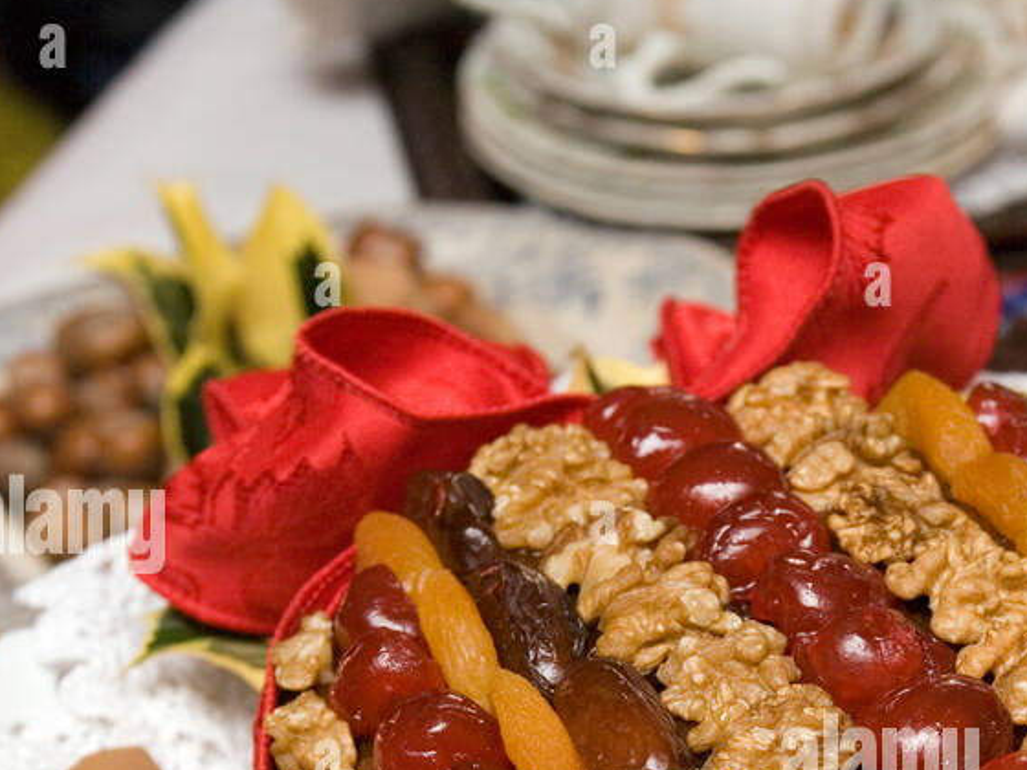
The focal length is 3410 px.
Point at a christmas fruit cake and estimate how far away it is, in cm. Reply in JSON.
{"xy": [793, 765], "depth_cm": 60.1}
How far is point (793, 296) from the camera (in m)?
0.71
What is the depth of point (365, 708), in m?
0.62
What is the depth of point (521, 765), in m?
0.60
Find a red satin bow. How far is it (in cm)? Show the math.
Position in the image: (477, 391)
Opposite edges: (164, 512), (978, 241)
Span in pixels = sqrt((978 - 164)^2 + (512 - 241)^2) = 858 px
Physical span ≈ 17.6 cm
Depth = focal length * physical span / span in pixels = 3410 * 17.6 / 858 = 69.9 cm
